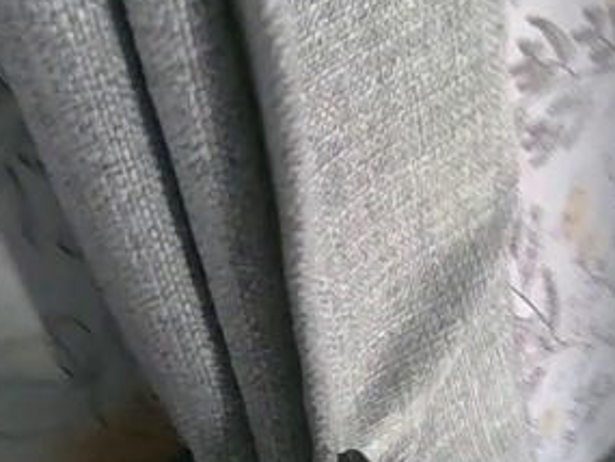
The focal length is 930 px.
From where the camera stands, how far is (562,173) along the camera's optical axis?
242 millimetres

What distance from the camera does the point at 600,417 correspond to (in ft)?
1.063

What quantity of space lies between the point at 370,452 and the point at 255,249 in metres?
0.046

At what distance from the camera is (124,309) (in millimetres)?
120

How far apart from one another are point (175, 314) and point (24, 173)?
0.025 meters

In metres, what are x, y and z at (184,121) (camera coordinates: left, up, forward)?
(0.015, 0.012, 0.111)

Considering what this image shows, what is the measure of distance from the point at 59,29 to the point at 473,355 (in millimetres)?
107

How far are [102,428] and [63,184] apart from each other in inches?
1.54

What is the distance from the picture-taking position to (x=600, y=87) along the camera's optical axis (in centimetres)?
24.8

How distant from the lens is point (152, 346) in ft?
0.400

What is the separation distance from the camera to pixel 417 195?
0.149 meters

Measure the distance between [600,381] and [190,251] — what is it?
232 millimetres

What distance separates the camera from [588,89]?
242 millimetres

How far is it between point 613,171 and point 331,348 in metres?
0.165

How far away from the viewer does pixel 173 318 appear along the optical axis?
0.119m

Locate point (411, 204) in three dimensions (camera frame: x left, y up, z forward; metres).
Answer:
(-0.016, 0.004, 0.148)

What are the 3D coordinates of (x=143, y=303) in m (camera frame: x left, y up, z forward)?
(0.021, -0.009, 0.117)

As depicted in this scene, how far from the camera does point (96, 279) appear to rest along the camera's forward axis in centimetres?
12.0
